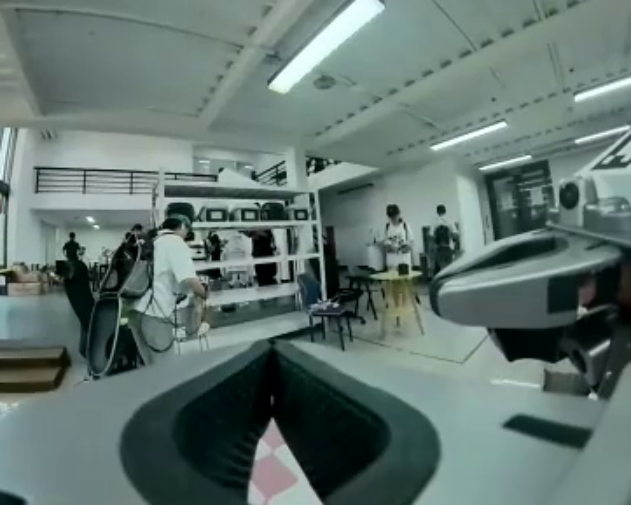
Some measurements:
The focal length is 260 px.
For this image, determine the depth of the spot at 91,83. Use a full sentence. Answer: The camera is separated from the spot at 91,83 by 1.67 m.
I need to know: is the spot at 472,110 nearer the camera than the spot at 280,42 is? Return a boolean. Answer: false
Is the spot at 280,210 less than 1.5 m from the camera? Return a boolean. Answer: false
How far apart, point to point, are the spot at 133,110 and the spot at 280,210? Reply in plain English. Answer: Straight-line distance, the spot at 133,110 to the spot at 280,210: 2.16 m.
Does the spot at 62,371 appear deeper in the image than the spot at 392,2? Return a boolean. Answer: true
